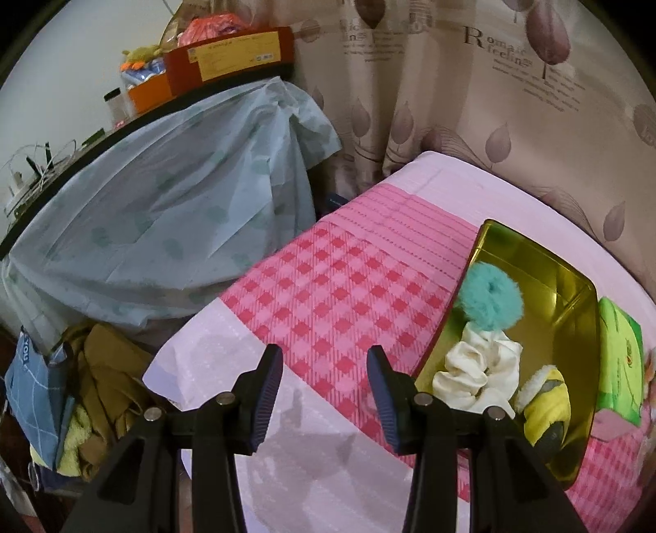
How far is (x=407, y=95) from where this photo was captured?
345 mm

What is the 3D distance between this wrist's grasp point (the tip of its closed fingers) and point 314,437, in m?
0.090

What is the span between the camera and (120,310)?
495 mm

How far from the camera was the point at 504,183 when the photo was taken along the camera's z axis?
37.0cm

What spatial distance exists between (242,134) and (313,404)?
627 mm

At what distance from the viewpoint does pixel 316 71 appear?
0.514m

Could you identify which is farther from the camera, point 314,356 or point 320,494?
point 314,356

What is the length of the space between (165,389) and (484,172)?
0.653m

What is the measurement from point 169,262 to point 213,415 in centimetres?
62.1

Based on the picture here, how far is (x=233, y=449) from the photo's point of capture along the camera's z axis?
62 millimetres

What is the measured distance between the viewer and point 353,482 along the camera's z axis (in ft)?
0.460

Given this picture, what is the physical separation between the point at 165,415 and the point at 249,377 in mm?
38

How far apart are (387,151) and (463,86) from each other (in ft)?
0.740

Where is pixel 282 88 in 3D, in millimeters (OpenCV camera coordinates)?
(-114, -536, 540)

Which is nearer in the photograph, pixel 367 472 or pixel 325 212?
pixel 367 472

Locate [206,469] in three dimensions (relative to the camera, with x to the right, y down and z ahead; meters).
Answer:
(-0.030, 0.048, 0.046)

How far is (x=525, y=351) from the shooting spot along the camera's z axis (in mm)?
183

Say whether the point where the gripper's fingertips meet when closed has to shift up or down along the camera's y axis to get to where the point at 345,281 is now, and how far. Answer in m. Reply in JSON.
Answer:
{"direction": "up", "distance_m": 0.035}

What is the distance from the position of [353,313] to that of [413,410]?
0.521 feet

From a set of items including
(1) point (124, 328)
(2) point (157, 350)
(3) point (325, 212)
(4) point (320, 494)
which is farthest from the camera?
(3) point (325, 212)

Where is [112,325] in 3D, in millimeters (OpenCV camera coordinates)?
(-547, 113, 475)

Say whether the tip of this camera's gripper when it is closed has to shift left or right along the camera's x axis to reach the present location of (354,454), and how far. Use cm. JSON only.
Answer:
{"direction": "right", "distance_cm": 2.3}

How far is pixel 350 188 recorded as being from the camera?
2.434 feet

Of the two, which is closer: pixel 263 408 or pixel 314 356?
pixel 263 408

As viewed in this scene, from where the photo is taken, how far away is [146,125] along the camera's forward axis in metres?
0.372

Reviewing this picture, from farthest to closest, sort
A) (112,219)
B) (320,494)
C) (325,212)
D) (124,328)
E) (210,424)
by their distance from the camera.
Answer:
(325,212) → (124,328) → (112,219) → (320,494) → (210,424)

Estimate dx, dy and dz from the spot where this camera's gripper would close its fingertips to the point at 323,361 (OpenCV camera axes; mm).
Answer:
(0, 32, 75)
